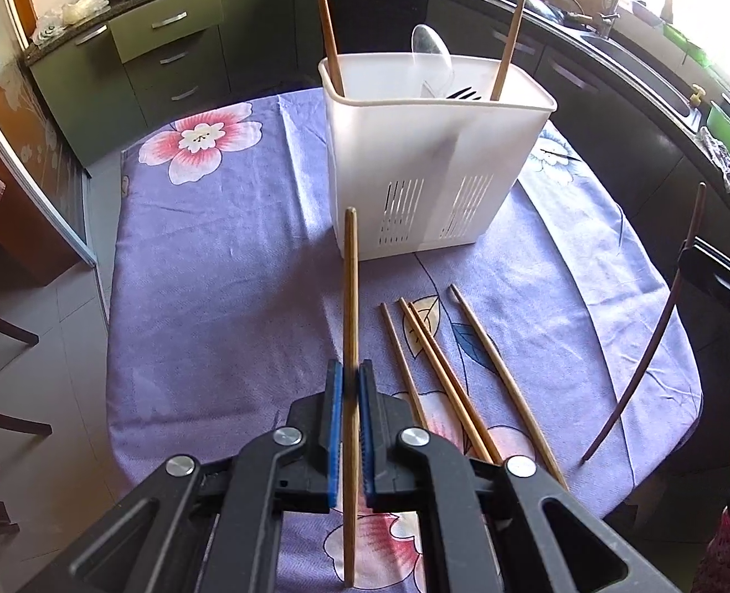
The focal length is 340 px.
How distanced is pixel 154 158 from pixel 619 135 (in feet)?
2.896

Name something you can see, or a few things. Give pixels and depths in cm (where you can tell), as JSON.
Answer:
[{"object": "bin", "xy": [435, 158], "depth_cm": 19.2}, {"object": "clear spoon", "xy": [432, 48]}, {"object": "table", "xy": [217, 280], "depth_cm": 27.3}, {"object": "light chopstick", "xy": [351, 312], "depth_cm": 13.3}]

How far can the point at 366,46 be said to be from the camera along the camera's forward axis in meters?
1.064

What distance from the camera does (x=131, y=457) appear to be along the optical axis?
0.198m

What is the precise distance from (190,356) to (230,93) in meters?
1.743

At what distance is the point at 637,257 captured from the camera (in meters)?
0.321

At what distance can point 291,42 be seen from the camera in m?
1.387

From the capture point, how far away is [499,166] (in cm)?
20.8

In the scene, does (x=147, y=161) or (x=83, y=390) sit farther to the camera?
(x=83, y=390)

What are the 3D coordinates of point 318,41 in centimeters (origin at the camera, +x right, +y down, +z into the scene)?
(-20.5, -119.8, 126.3)

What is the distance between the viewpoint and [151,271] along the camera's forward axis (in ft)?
0.894

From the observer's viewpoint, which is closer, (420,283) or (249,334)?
(249,334)

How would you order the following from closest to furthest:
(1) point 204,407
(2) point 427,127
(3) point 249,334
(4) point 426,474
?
1. (4) point 426,474
2. (2) point 427,127
3. (1) point 204,407
4. (3) point 249,334

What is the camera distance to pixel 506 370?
0.822 feet

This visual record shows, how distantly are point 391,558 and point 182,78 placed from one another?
181.6 centimetres

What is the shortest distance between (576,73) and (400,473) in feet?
2.832

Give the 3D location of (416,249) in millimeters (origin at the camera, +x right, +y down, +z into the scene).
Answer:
(45, -40, 291)

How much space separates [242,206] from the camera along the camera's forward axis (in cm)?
31.1
